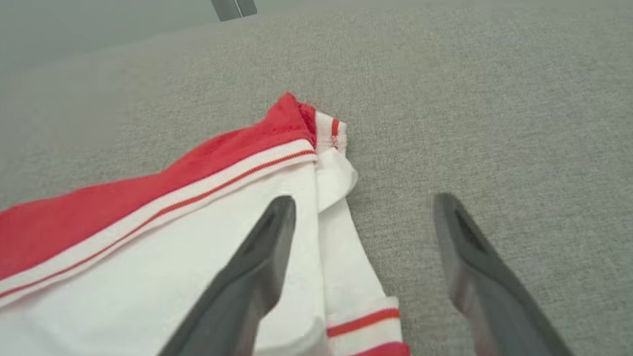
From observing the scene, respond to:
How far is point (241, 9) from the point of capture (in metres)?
0.661

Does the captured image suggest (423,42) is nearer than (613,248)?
No

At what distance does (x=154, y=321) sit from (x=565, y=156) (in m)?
0.208

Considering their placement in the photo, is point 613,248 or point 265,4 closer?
point 613,248

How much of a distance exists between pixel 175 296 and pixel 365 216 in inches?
3.70

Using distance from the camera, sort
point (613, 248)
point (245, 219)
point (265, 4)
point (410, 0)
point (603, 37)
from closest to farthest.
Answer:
point (613, 248), point (245, 219), point (603, 37), point (410, 0), point (265, 4)

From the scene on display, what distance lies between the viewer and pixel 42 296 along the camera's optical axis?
0.187 meters

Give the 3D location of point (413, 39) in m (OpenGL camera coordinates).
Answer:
(0.071, 0.103, -0.261)

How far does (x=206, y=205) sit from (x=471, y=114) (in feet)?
0.503

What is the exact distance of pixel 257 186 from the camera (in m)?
0.195

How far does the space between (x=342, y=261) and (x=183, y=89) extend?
200 mm

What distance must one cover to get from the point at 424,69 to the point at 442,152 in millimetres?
76

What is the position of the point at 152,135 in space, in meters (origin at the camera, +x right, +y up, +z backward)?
(-0.110, 0.029, -0.253)

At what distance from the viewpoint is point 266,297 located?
0.084 meters

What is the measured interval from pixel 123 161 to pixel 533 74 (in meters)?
0.263

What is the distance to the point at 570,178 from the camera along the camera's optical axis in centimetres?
15.9

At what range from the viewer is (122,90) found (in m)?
0.314

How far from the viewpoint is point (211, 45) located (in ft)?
1.083

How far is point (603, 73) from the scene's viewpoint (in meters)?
0.198

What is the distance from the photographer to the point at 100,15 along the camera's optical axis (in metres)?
0.663

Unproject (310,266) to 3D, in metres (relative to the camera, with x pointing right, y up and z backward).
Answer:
(-0.002, -0.038, -0.156)

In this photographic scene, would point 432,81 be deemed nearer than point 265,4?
Yes

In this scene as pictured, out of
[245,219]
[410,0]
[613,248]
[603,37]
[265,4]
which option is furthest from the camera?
[265,4]
